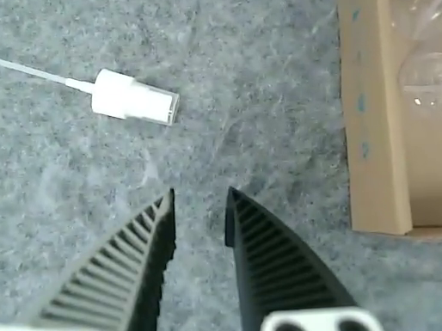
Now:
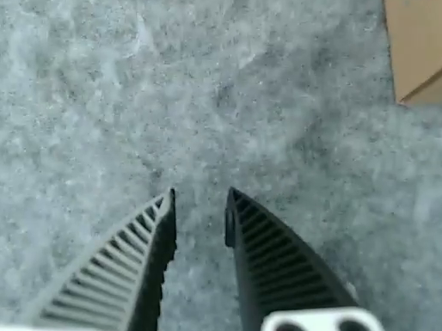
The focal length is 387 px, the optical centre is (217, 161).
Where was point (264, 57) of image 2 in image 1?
[249, 186]
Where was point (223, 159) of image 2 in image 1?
[215, 274]
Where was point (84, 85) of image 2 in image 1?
[100, 206]
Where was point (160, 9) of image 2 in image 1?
[163, 143]
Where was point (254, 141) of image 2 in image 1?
hidden
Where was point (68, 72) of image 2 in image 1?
[86, 195]
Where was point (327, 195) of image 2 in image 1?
hidden
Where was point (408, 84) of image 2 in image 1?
[360, 225]
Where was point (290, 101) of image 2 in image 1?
hidden
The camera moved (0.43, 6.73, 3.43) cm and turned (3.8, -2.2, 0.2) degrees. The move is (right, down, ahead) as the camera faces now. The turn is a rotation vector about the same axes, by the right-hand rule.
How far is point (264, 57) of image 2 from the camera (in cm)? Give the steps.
In image 1: (249, 186)
Lens distortion: small
Without the rotation = (249, 186) rotated by (-3.8, 2.2, -0.2) degrees = (264, 212)
Disparity in y = 212 - 57 = 155 px
Pixels from centre = 212 - 161 = 51 px
Depth = (focal length * move down - pixels from centre * move ahead) / disparity = (387 * 6.73 - 51 * 3.43) / 155 = (2604.51 - 174.93) / 155 = 2429.58 / 155 = 15.7 cm
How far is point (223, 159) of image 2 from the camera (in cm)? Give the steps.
In image 1: (215, 274)
Lens distortion: small
Without the rotation = (215, 274) rotated by (-3.8, 2.2, -0.2) degrees = (230, 303)
Disparity in y = 303 - 159 = 144 px
Pixels from centre = 303 - 161 = 142 px
Depth = (focal length * move down - pixels from centre * move ahead) / disparity = (387 * 6.73 - 142 * 3.43) / 144 = (2604.51 - 487.06) / 144 = 2117.45 / 144 = 14.7 cm
